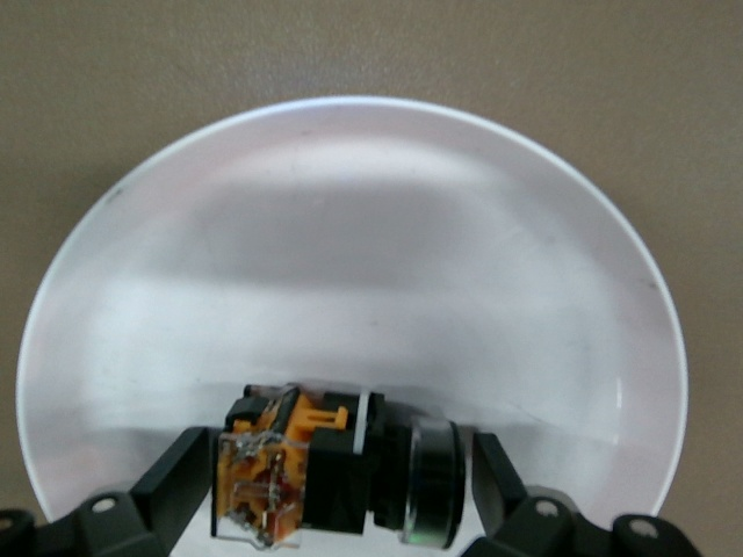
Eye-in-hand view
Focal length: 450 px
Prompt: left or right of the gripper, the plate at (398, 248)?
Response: Right.

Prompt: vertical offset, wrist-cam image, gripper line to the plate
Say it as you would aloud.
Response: Seven centimetres up.

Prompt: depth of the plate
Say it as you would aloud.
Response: Thirteen centimetres.

